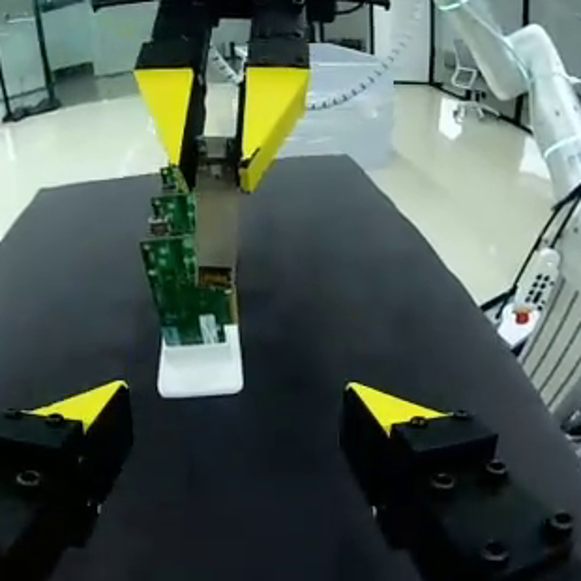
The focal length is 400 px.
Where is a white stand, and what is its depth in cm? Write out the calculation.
Pixel: (195, 372)
Edges: (160, 365), (240, 358)
Size in pixels = sqrt((240 - 160)^2 + (365 - 358)^2) = 80 px
Real size: about 7.9 cm
Distance from the camera = focal length * real size / size in pixels = 400 * 7.9 / 80 = 39.5 cm
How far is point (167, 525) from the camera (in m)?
0.24
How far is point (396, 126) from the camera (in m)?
3.76
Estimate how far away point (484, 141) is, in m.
3.43
